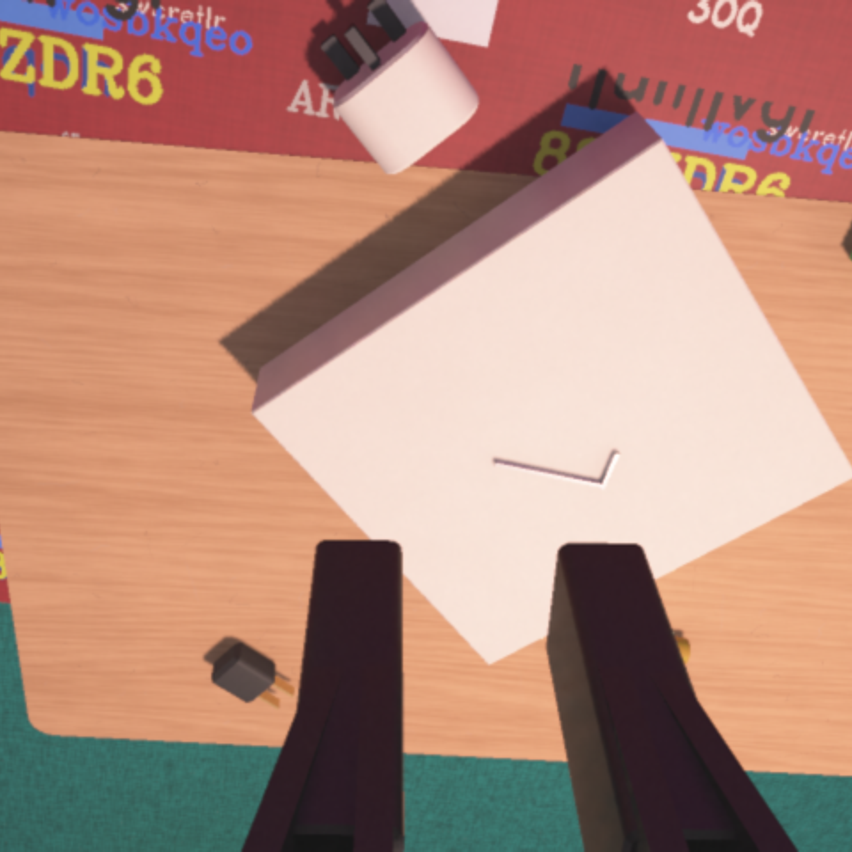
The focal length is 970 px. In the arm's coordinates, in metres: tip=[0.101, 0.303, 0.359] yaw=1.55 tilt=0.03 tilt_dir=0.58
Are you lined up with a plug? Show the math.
Plug: at (400, 91)
Where the gripper would land: (409, 77)
Error right in the picture ≈ -0.004 m
Error up in the picture ≈ -0.005 m
Picture right, in the arm's axes = (cos(yaw), sin(yaw)) = (cos(1.55), sin(1.55)) = (0.021, 1.000)
Picture up, in the arm's axes = (-sin(yaw), cos(yaw)) = (-1.000, 0.021)
Move = error right × picture right + error up × picture up = -0.004 × (0.021, 1.000) + (-0.005) × (-1.000, 0.021) = (0.005, -0.004) m
New position = tip + move = (0.101, 0.303) + (0.005, -0.004) = (0.106, 0.299) m
Length of the move = √(0.005² + (-0.004)²) = 0.006 m
Lined up (within 0.02 m)? 0.006 < 0.02, so yes
